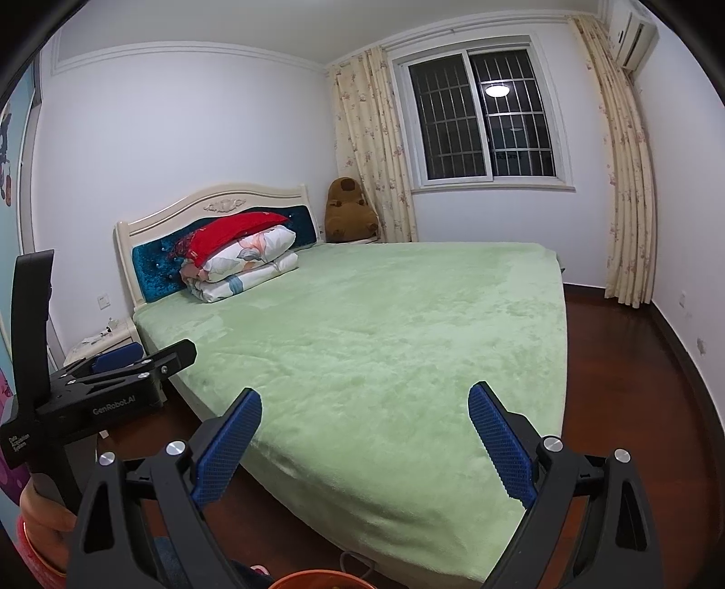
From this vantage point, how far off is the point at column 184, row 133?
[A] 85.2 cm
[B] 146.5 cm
[B] 146.5 cm
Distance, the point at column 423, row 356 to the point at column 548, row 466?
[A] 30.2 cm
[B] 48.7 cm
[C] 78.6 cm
[B] 48.7 cm
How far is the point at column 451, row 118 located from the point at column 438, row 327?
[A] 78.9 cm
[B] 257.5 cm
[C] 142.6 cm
[B] 257.5 cm
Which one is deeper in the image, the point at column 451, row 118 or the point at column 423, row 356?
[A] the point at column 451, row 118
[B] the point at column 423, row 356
[A] the point at column 451, row 118
